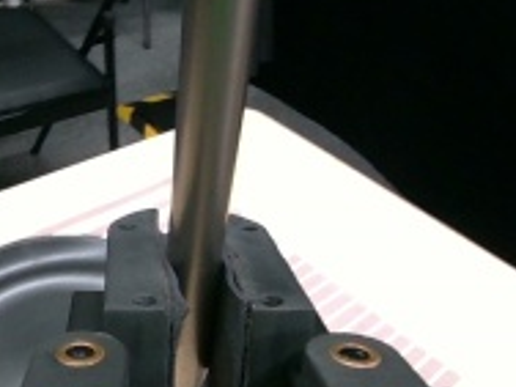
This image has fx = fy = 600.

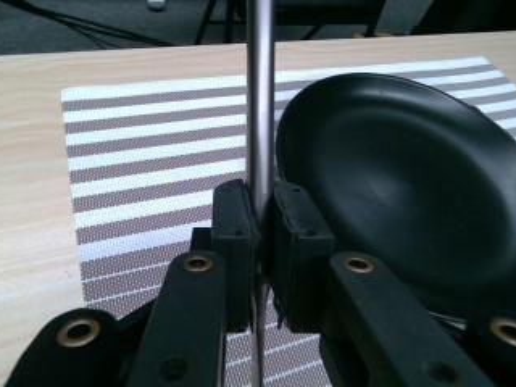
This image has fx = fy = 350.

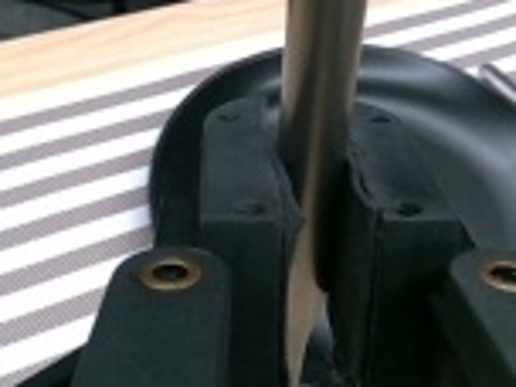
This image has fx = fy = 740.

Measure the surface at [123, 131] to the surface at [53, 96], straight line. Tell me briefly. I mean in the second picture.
About 66 mm apart.

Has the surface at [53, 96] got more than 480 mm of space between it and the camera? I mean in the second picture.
No.

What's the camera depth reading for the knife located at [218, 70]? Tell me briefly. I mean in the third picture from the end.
Roughly 74 mm from the viewpoint.

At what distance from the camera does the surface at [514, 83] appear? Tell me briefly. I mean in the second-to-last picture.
It's about 404 mm away.

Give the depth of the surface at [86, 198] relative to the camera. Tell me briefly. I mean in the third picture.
Around 348 mm.

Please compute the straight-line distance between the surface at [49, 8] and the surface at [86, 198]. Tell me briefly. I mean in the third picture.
About 1199 mm, straight-line.

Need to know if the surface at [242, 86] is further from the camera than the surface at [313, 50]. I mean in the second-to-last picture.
No.

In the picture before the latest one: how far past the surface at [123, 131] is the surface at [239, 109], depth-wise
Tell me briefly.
The surface at [239, 109] is farther by 39 mm.

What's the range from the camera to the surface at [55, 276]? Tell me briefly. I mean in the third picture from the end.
402 mm from the camera.

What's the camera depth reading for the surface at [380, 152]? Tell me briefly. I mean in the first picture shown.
Depth: 1412 mm.

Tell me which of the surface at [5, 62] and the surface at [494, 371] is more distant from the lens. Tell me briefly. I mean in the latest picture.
The surface at [5, 62] is farther.

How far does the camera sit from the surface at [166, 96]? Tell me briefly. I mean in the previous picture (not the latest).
Maybe 285 mm.

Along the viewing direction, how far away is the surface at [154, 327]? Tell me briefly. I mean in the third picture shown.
Somewhere near 65 mm.

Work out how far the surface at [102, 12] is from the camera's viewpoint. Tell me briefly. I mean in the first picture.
It's about 1112 mm away.

